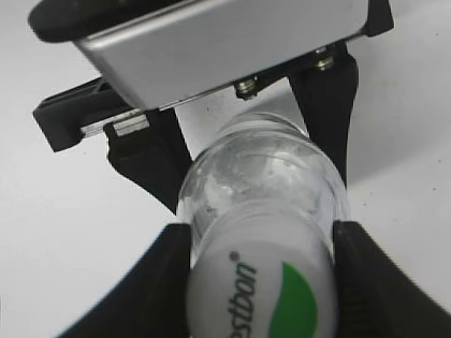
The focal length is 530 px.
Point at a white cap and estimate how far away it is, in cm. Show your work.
Position in the image: (262, 305)
Edges: (188, 292), (335, 292)
Apparent size = 335 - 188 = 147 px
True size ≈ 2.8 cm
Depth = focal length × true size / apparent size = 530 × 2.8 / 147 = 10.1 cm
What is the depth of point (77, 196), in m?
0.283
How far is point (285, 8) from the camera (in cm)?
12.0
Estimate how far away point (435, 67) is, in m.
0.267
